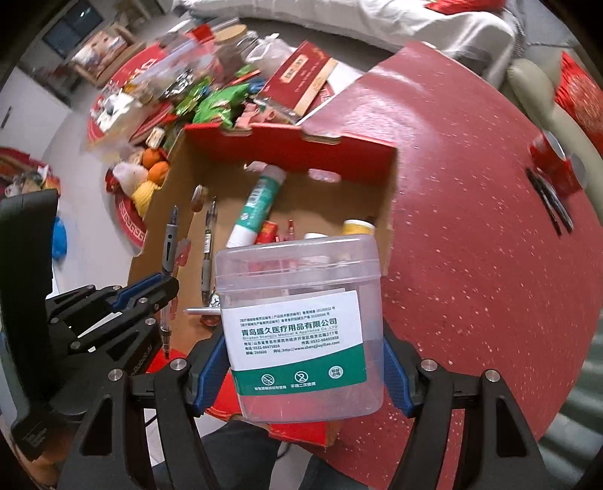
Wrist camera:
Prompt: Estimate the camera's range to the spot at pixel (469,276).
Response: I'd estimate 252 millimetres.

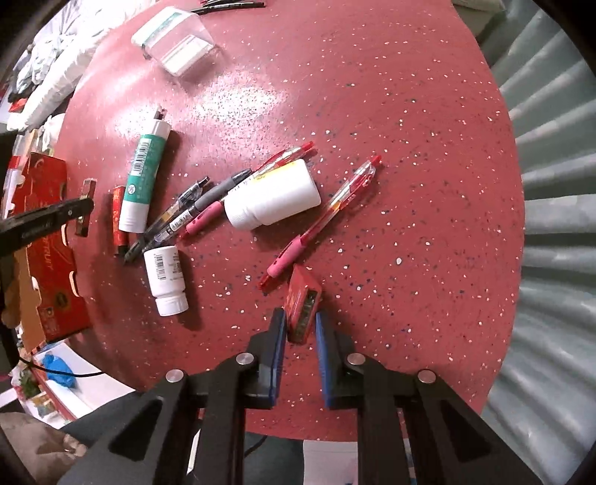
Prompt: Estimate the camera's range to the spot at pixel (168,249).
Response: I'd estimate 195 millimetres.

